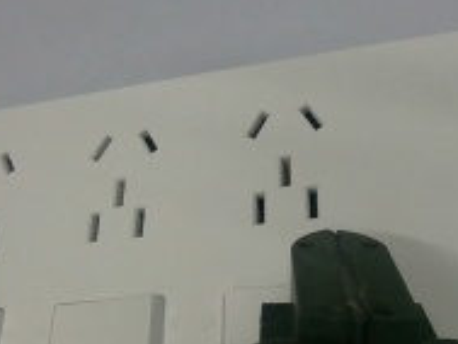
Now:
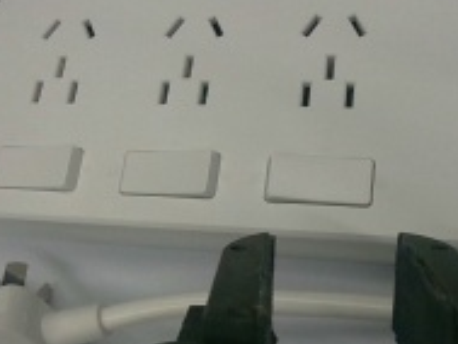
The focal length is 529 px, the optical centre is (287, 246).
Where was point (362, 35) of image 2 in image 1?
[318, 127]
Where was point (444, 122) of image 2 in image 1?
[434, 222]
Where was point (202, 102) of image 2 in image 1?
[138, 234]
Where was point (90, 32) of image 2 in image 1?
[10, 167]
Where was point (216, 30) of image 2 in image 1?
[149, 145]
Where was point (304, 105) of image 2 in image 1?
[259, 222]
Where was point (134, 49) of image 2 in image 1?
[58, 180]
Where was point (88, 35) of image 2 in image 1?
[7, 170]
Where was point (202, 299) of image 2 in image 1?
out of view
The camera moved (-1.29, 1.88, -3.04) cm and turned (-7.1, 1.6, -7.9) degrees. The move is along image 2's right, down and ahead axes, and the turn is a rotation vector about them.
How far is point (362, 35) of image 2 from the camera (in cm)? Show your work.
Same point in image 1: (318, 127)
Lens distortion: small
Without the rotation = (318, 127) rotated by (7.1, -1.6, 7.9) degrees = (325, 61)
Disparity in x = 325 − 362 = -37 px
Pixels from centre = 325 − 287 = 38 px
Depth = (focal length × move right − pixels from centre × move ahead) / disparity = (529 × (-1.29) − 38 × (-3.04)) / (-37) = (-682.41 − (-115.52)) / (-37) = -566.89 / (-37) = 15.3 cm
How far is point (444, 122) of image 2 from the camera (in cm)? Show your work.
Same point in image 1: (434, 222)
Lens distortion: small
Without the rotation = (434, 222) rotated by (7.1, -1.6, 7.9) degrees = (426, 176)
Disparity in y = 176 − 122 = 54 px
Pixels from centre = 176 − 246 = -70 px
Depth = (focal length × move down − pixels from centre × move ahead) / disparity = (529 × 1.88 − (-70) × (-3.04)) / 54 = (994.52 − 212.8) / 54 = 781.72 / 54 = 14.5 cm
